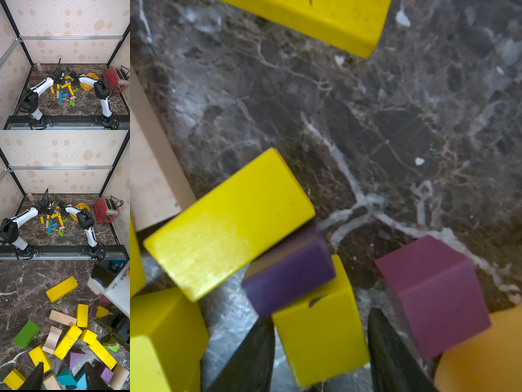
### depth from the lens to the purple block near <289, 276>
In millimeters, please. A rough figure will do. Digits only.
75

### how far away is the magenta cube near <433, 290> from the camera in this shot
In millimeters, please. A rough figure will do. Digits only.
83

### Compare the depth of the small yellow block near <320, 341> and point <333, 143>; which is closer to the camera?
small yellow block near <320, 341>

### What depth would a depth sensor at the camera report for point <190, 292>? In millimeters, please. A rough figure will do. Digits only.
87

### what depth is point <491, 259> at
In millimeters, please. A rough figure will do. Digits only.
118

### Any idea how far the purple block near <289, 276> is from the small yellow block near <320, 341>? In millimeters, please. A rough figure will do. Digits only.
25

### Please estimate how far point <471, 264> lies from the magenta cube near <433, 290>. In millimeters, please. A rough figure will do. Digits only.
17

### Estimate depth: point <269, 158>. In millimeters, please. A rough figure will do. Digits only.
83

